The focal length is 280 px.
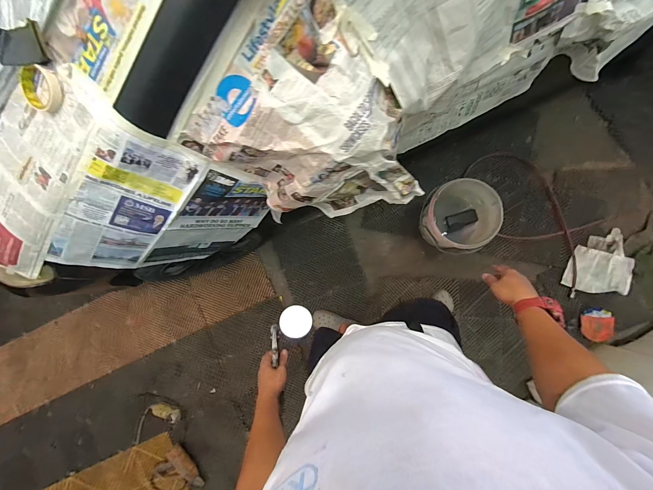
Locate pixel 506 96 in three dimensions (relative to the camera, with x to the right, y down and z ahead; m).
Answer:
(0.580, -0.477, 0.916)

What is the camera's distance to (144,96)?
1.727 ft

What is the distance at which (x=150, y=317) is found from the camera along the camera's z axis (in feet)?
5.044

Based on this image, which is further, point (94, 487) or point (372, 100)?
point (94, 487)

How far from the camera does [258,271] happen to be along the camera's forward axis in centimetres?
152.8

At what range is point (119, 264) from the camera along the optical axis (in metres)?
0.909

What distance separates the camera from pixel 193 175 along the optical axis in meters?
0.679

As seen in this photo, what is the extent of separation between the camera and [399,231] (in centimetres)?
150.6

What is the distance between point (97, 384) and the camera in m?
1.526

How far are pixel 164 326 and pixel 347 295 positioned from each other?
39.23 inches

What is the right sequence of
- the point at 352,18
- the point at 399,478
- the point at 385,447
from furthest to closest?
the point at 352,18 → the point at 385,447 → the point at 399,478

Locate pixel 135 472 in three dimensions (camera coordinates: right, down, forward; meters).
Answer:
(-0.950, 1.131, 1.413)

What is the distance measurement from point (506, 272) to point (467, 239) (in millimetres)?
860

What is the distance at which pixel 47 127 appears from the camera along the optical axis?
61.1 cm

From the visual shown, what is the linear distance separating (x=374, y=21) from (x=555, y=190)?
1.472 meters

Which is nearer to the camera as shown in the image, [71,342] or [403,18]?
[403,18]

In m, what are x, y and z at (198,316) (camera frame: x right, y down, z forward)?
(-0.677, 0.378, 1.508)

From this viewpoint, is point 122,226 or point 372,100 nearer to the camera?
point 372,100

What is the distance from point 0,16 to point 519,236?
1.944 m

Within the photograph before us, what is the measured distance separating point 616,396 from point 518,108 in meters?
1.621

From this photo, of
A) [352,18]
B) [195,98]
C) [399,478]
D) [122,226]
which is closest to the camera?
[399,478]

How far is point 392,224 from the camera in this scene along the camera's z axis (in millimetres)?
1502

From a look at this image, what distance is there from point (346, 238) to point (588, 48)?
1.094 m
